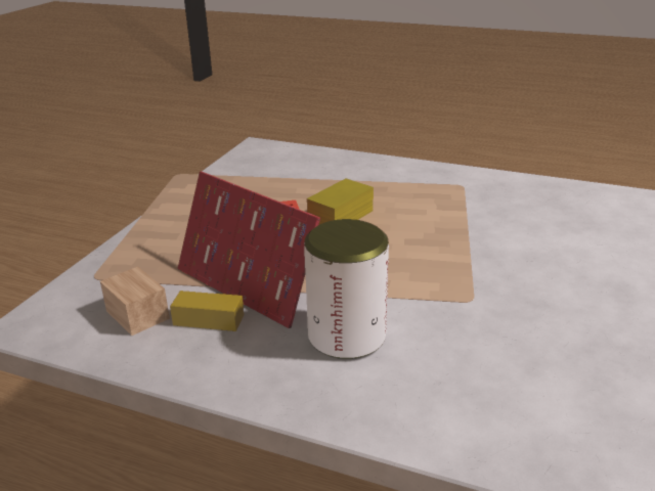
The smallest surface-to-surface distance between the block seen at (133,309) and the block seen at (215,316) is 0.8 centimeters.
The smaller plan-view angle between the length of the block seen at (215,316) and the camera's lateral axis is 10°.
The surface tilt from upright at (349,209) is 0°.
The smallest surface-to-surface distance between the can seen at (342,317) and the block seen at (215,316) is 7.0 centimeters.
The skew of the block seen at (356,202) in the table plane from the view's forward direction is 41°.
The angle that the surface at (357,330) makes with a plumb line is 0°.
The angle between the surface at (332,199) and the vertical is 90°.
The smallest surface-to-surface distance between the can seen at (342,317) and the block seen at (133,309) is 14.3 centimeters.
